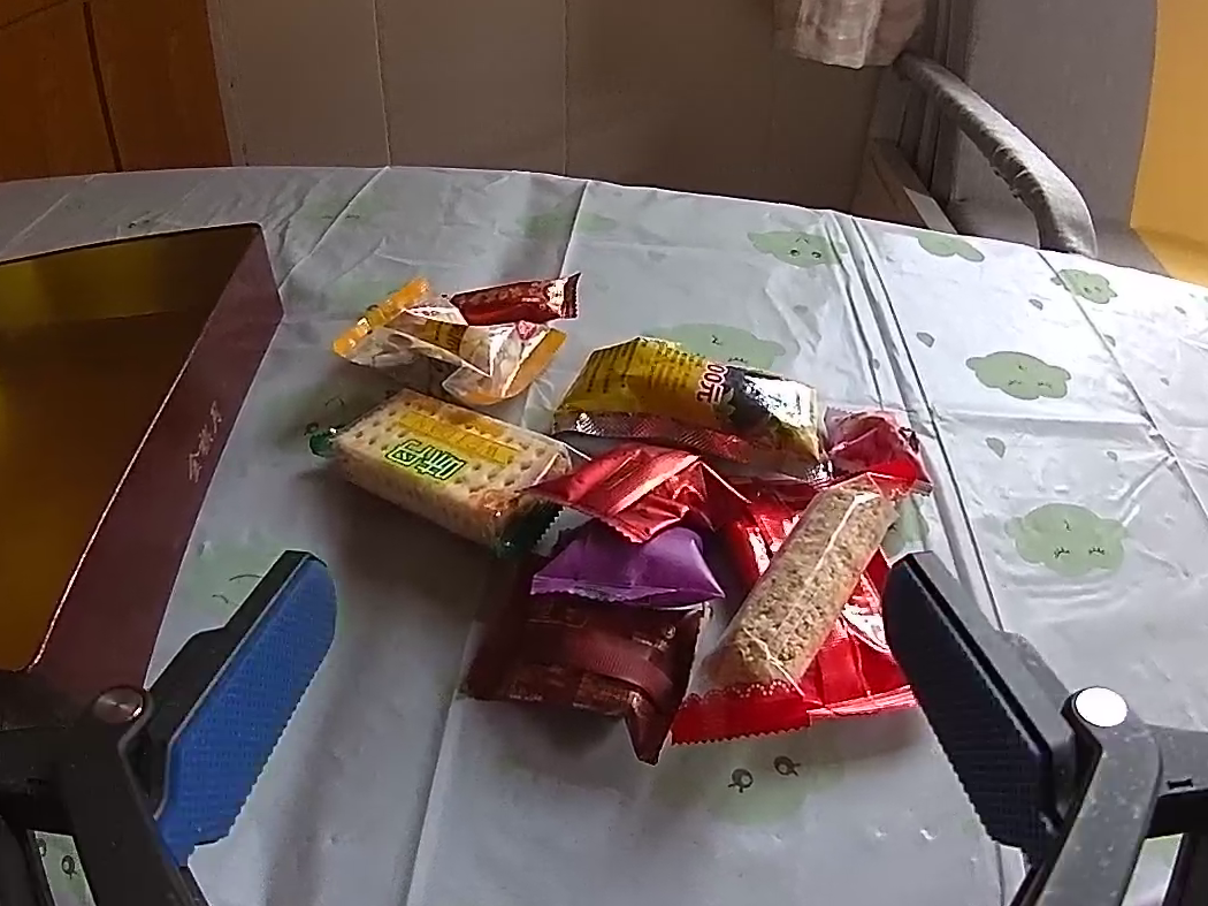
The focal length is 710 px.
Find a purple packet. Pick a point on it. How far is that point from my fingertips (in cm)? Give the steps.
Where the fingertips would meet: at (611, 546), depth ~ 12.9 cm
Purple packet: at (628, 564), depth ~ 20.8 cm
Forward = object depth - fingertip depth = 20.8 - 12.9 = 7.9 cm
Right of the fingertips ~ 0.6 cm
Down from the fingertips ~ 2.8 cm
Straight-line distance = sqrt(forward**2 + right**2 + down**2) = sqrt(7.9**2 + 0.6**2 + 2.8**2) = 8.4 cm
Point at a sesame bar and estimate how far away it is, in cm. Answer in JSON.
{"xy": [805, 588], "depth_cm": 19.6}
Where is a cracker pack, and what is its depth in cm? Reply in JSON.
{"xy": [444, 467], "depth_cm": 25.5}
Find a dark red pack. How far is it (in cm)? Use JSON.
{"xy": [588, 657], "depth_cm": 19.2}
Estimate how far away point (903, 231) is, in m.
0.491
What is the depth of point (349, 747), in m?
0.185
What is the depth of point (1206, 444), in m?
0.310
